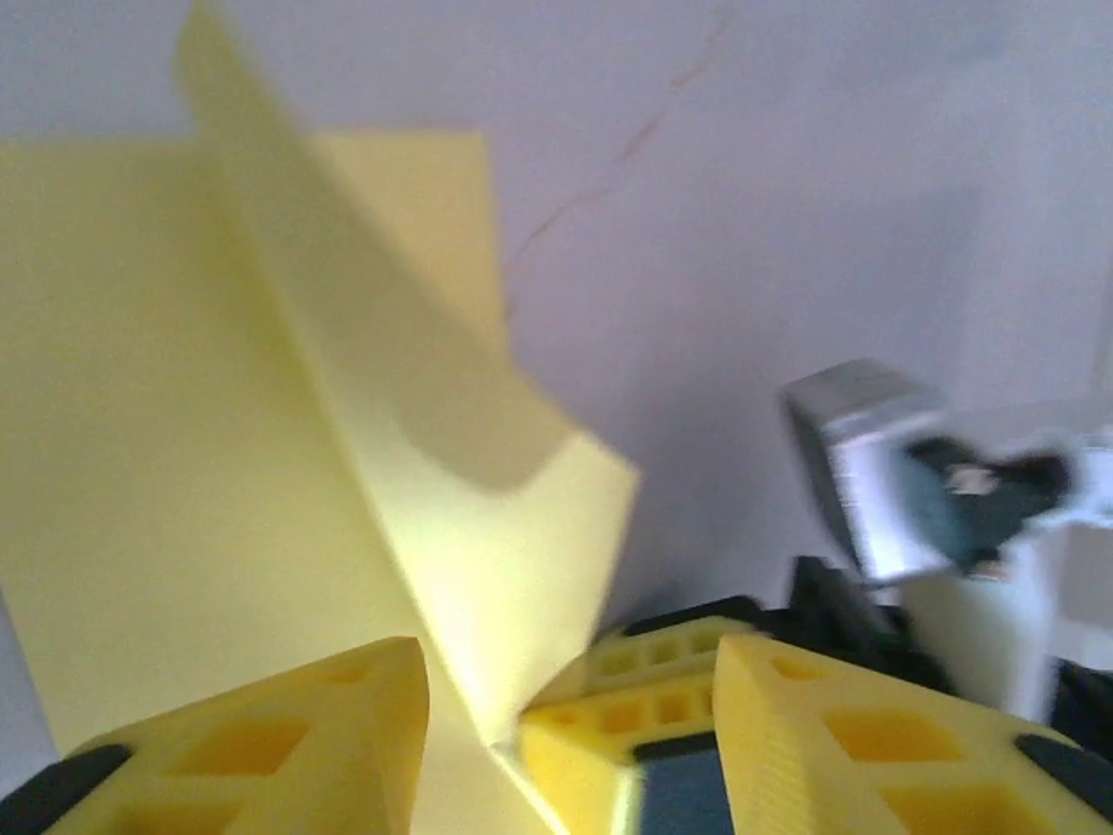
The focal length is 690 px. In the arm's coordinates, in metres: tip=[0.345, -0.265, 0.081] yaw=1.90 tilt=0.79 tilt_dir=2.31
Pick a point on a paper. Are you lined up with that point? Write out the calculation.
Paper: at (209, 453)
Where the gripper would land, going straight down: (360, 554)
Error right in the image ≈ -0.027 m
Error up in the image ≈ 0.026 m
Image right, in the arm's axes = (cos(yaw), sin(yaw)) = (cos(1.90), sin(1.90)) = (-0.323, 0.946)
Image up, in the arm's axes = (-sin(yaw), cos(yaw)) = (-0.946, -0.323)
Move = error right × image right + error up × image up = -0.027 × (-0.323, 0.946) + 0.026 × (-0.946, -0.323) = (-0.016, -0.034) m
Target = tip + move = (0.345, -0.265) + (-0.016, -0.034) = (0.329, -0.299) m
Length of the move = √((-0.016)² + (-0.034)²) = 0.038 m
Lined up (within 0.02 m)? 0.038 ≥ 0.02, so no
